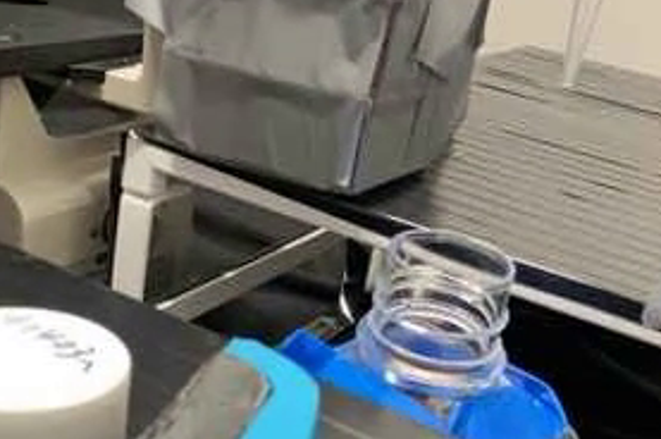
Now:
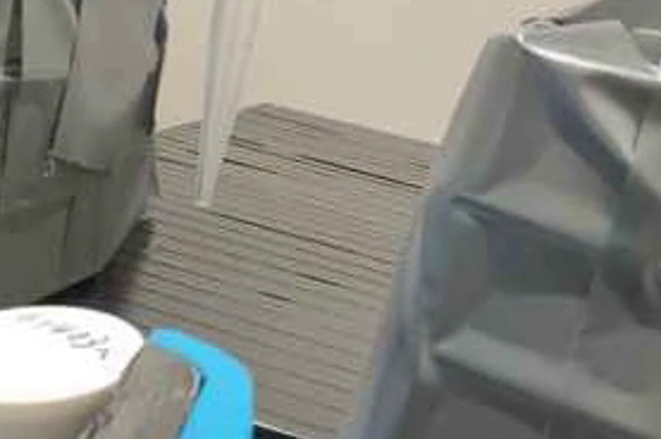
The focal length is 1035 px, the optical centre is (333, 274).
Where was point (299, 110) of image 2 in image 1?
[561, 53]
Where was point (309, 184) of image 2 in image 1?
[583, 114]
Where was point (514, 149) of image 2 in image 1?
out of view
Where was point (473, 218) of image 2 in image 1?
out of view
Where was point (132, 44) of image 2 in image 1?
out of view
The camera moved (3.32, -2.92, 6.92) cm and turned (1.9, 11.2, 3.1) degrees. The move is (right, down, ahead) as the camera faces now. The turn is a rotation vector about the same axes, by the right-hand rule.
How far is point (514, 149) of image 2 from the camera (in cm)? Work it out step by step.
In image 1: out of view, so can't triangulate
Depth by eye ≈ 21.0 cm
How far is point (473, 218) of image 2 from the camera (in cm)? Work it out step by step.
In image 1: out of view, so can't triangulate
Depth by eye ≈ 21.7 cm
